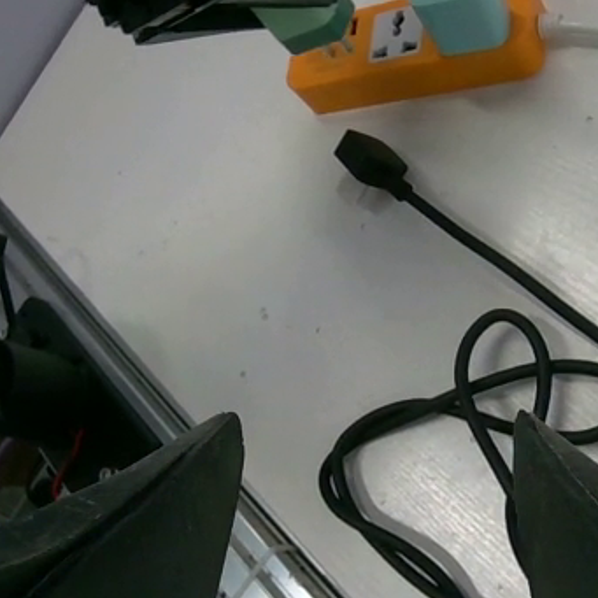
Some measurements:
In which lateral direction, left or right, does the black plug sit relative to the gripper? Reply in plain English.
My answer: left.
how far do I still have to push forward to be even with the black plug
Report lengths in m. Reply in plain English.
About 0.249 metres.
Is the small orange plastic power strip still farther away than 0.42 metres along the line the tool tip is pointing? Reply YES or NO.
NO
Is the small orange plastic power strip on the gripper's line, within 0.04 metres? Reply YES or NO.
NO
